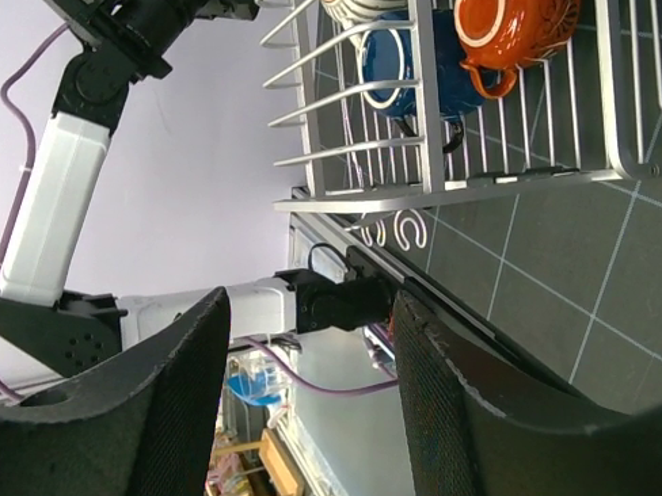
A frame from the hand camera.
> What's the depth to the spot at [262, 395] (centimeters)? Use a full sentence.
In this image, the depth of the spot at [262, 395] is roughly 114.2 centimeters.
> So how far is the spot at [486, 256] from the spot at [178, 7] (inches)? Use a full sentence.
A straight line from the spot at [486, 256] to the spot at [178, 7] would be 15.5 inches long.
